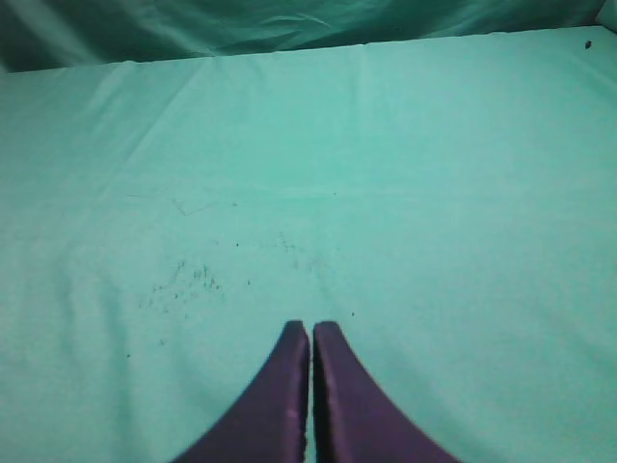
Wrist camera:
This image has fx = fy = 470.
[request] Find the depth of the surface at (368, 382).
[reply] 3.4in
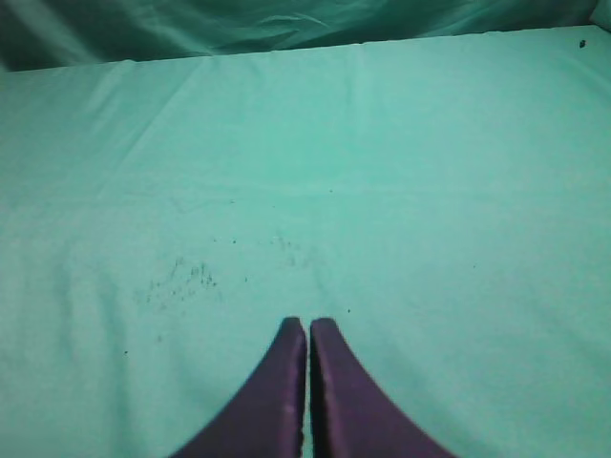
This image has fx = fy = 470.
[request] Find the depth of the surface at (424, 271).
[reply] 12.0in
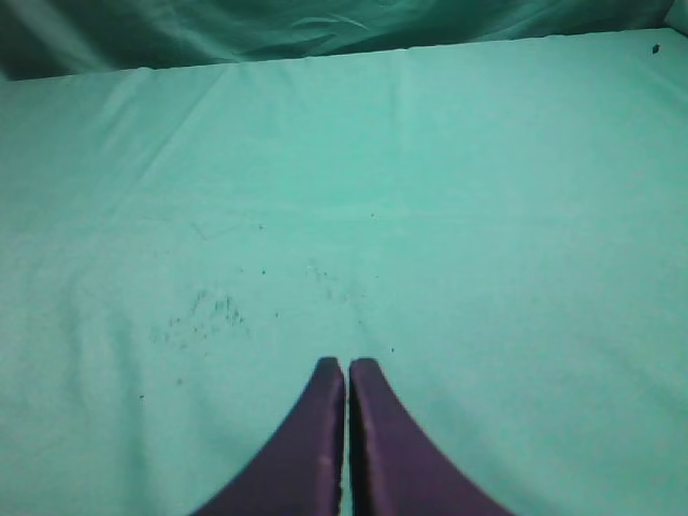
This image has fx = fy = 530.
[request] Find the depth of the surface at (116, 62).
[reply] 30.0in
